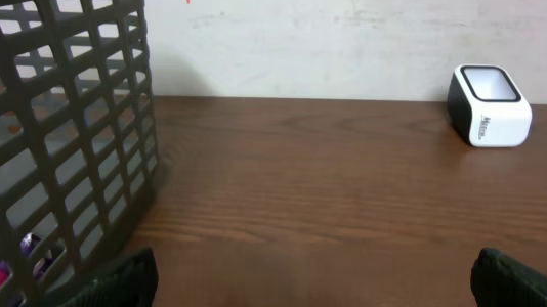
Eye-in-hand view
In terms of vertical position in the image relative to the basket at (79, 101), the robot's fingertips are further down.
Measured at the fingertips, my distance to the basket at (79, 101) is 0.207 meters.
